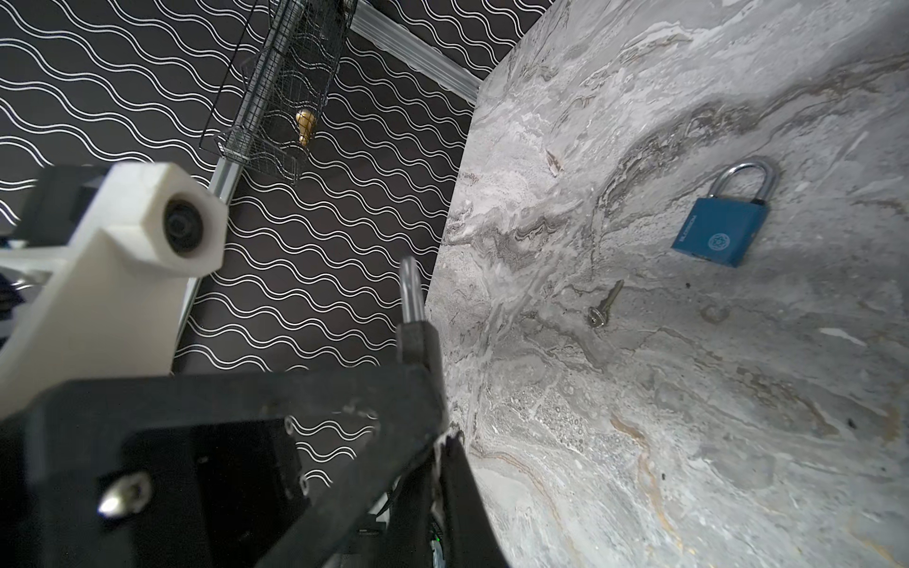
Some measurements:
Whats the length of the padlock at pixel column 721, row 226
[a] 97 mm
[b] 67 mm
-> b
